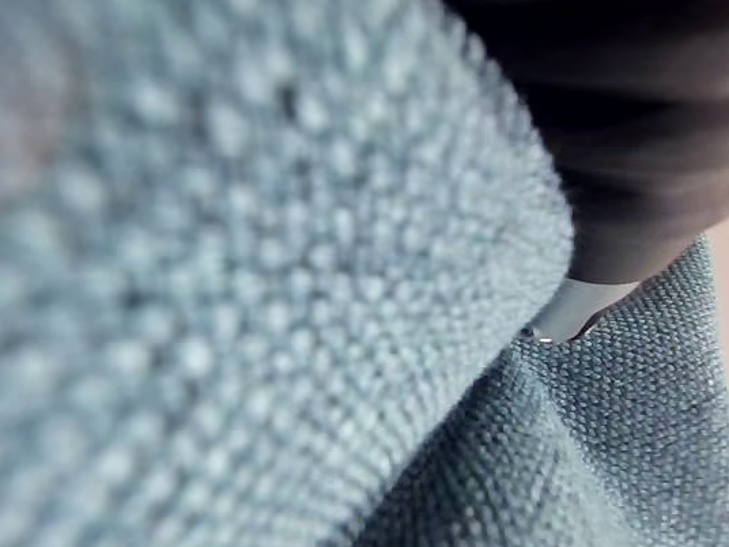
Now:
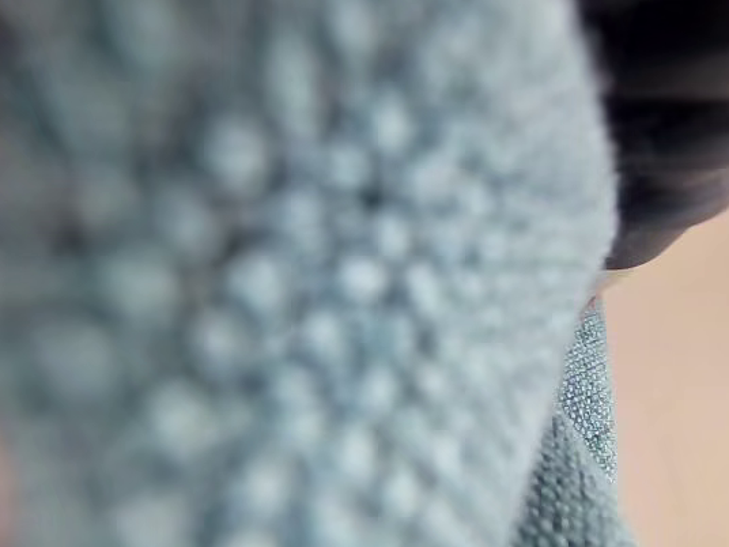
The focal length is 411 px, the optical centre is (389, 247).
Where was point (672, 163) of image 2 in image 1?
on the gripper
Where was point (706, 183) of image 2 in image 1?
on the gripper
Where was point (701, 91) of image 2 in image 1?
on the gripper
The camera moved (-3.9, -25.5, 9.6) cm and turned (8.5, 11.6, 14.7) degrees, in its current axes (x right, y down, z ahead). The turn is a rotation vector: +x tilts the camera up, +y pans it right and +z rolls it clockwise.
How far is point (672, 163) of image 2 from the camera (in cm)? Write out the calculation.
In image 1: it moves with the camera, so can't triangulate
Depth ≈ 7.8 cm
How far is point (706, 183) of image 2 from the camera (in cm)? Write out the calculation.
In image 1: it moves with the camera, so can't triangulate
Depth ≈ 8.0 cm
